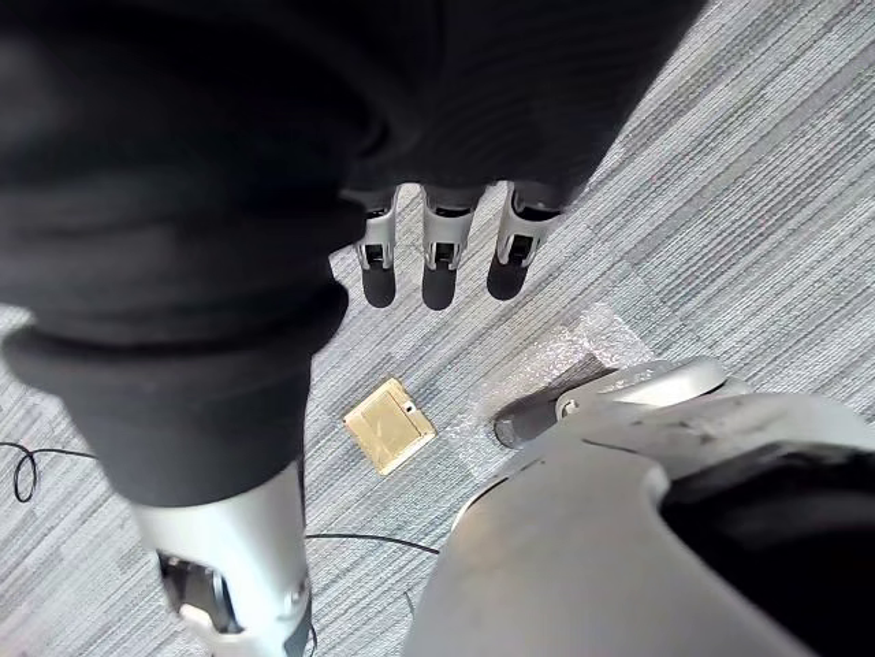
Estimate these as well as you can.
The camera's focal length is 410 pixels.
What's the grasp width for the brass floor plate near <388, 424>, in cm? 10.5 centimetres
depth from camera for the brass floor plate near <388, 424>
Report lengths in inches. 24.4 inches
